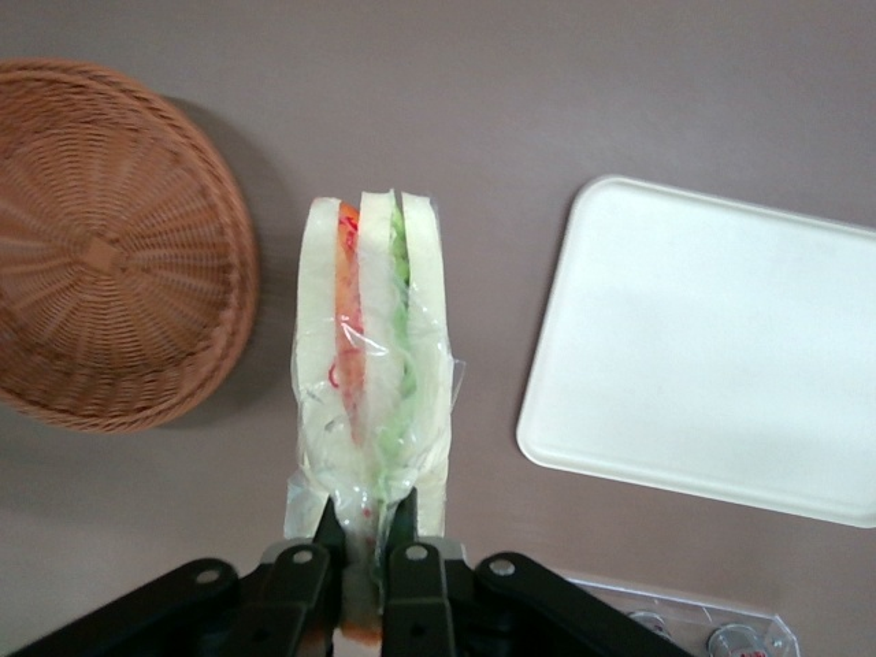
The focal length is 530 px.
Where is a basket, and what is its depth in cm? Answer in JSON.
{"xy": [129, 260], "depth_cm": 45.3}
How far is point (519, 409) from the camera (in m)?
0.499
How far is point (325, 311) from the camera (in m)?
0.152
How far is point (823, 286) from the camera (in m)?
0.463
